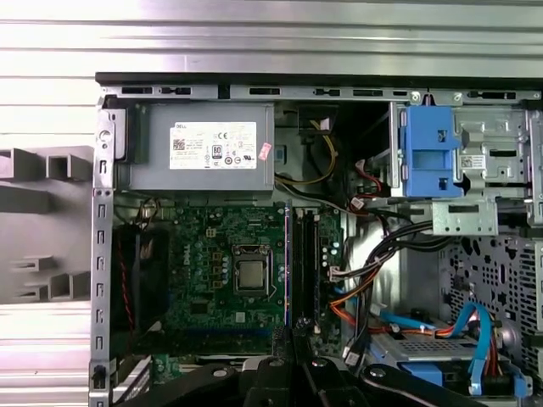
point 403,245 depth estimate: 37 cm.
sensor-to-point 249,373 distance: 11 cm.
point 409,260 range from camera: 47 cm.
